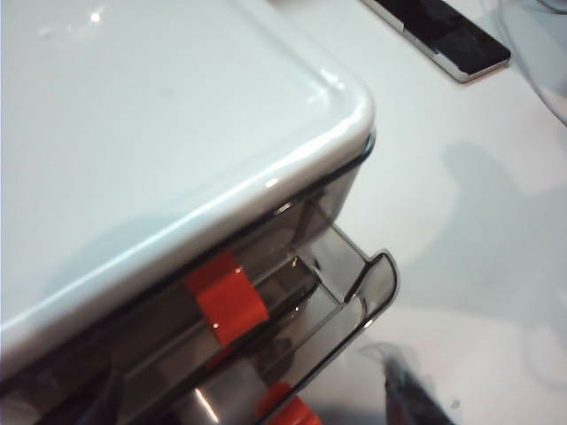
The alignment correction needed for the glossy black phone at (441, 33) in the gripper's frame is 15 cm right and 4 cm up.
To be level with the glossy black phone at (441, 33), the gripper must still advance 37 cm.
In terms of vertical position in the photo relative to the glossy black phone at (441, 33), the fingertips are further down.
